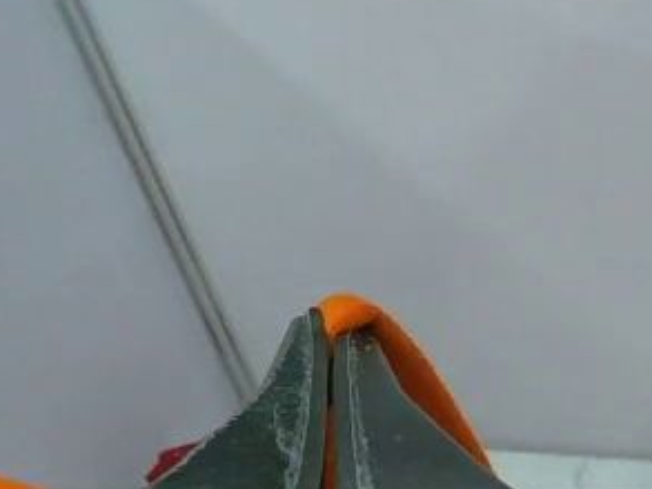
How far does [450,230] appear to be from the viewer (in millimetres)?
1005

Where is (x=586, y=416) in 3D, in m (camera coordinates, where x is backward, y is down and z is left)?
(-1.035, 0.205, -0.310)

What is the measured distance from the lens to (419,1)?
883 millimetres

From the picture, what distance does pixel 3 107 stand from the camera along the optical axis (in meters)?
1.074

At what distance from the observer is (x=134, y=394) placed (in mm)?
1202

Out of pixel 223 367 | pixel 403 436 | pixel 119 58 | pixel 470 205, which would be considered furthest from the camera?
pixel 223 367

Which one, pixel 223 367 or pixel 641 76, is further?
pixel 223 367

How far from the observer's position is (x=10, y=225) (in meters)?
1.070

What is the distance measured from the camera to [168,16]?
1.073 metres

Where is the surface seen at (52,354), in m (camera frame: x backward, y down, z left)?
(-1.107, 0.138, 0.344)

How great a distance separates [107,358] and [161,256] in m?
0.167

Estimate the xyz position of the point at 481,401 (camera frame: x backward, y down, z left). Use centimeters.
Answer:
(-111.2, 19.9, -19.9)

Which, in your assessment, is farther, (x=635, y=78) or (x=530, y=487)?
(x=530, y=487)

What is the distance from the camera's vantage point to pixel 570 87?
2.763 ft

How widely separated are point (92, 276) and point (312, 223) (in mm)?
303

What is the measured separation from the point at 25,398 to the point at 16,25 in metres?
0.466

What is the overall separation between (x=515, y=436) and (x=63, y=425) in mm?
573

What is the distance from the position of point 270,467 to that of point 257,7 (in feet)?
3.152

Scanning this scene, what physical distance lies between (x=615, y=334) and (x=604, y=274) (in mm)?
78

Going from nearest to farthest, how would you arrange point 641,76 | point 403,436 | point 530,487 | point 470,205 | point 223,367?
point 403,436, point 641,76, point 470,205, point 530,487, point 223,367

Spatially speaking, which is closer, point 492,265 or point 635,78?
point 635,78

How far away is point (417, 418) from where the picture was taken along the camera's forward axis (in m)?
0.099

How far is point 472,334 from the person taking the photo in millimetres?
1065
